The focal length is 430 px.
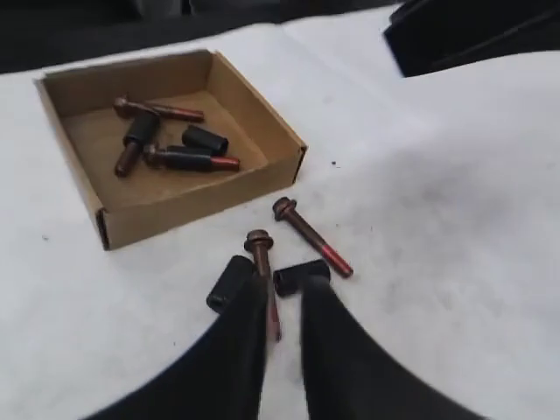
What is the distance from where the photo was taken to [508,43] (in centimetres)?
16.2

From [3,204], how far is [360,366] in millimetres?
297

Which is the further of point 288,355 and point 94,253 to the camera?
point 94,253

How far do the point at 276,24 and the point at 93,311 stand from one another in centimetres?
43.1

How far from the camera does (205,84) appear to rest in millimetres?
416

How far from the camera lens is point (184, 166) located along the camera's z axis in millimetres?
332

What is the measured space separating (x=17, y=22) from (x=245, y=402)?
6.561 ft

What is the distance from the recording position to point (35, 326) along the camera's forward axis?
23.7cm

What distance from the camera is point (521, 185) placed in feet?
1.289

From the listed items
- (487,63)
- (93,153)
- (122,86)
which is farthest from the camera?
(487,63)

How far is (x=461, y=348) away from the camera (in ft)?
0.874

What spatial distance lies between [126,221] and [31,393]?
9.9cm

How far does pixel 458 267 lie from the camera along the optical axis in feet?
1.024

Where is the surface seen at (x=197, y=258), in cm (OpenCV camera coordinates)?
(-5.5, 4.4, 28.4)

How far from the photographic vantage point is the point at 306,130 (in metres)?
0.403

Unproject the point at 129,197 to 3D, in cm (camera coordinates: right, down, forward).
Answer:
(-10.9, 0.4, 31.2)

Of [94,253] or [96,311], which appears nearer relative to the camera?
[96,311]

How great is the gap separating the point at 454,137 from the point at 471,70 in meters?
0.164

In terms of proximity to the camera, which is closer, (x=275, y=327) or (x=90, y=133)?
(x=275, y=327)

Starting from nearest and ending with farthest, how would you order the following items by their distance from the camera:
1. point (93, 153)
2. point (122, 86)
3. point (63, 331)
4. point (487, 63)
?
1. point (63, 331)
2. point (93, 153)
3. point (122, 86)
4. point (487, 63)

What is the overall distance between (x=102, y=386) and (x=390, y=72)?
434 mm

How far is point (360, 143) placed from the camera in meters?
0.400

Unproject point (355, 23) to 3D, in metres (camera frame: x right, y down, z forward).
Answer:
(0.102, -0.230, 0.593)
